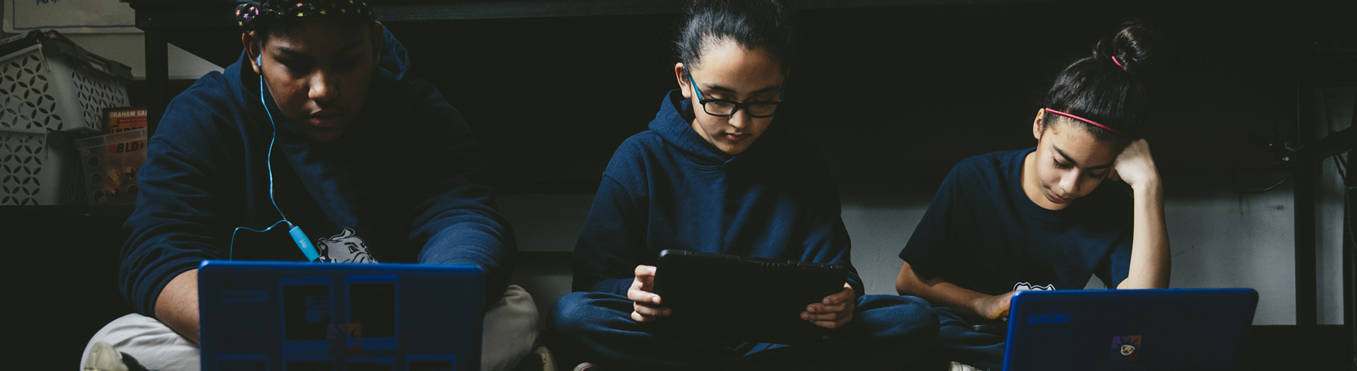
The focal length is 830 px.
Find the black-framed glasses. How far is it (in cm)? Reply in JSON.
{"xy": [734, 106], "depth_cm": 124.5}
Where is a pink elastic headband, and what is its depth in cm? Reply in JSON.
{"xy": [1087, 121], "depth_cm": 134.8}
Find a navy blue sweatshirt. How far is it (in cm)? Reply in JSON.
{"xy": [312, 185], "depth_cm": 126.0}
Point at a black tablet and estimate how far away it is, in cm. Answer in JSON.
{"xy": [744, 295], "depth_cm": 105.6}
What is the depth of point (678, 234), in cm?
135.0
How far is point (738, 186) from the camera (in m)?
1.364
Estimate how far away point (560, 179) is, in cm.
183.6
